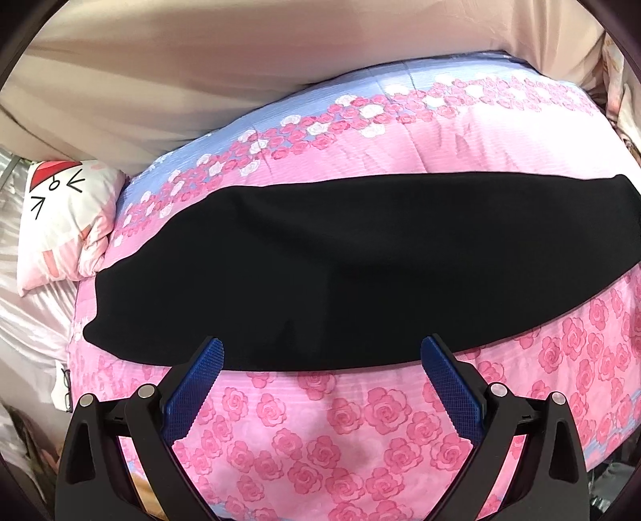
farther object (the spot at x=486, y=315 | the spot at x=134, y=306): The spot at x=134, y=306
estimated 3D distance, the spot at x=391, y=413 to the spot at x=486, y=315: 11.3cm
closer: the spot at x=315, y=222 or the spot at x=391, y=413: The spot at x=391, y=413
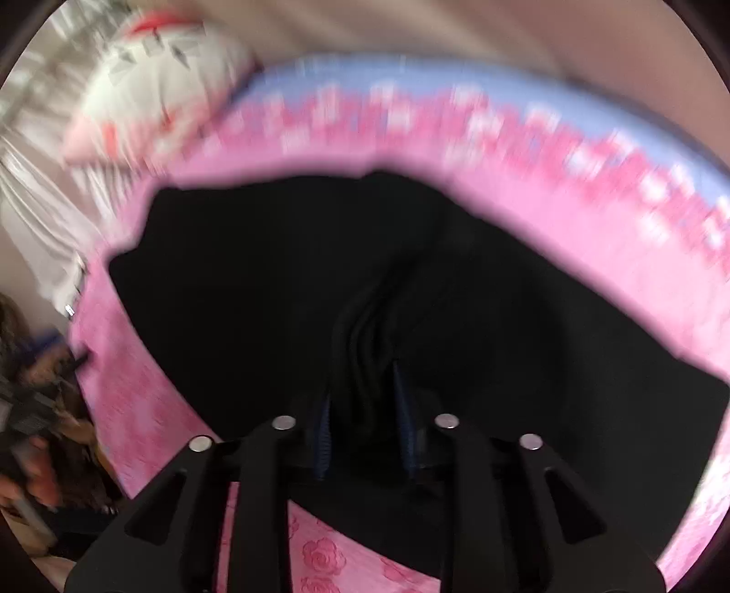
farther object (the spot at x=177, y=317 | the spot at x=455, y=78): The spot at x=455, y=78
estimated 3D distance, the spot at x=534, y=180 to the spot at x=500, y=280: 13.1cm
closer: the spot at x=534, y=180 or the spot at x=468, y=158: The spot at x=534, y=180
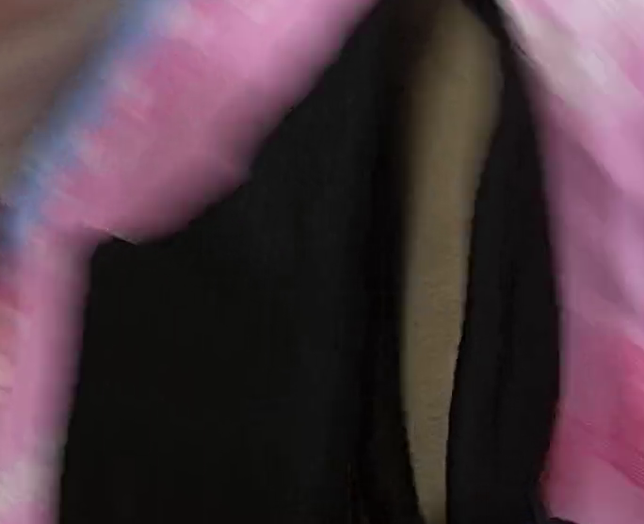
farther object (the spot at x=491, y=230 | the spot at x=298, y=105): The spot at x=298, y=105
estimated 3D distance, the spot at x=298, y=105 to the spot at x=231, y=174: 5.9cm
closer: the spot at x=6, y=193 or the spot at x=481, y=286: The spot at x=481, y=286
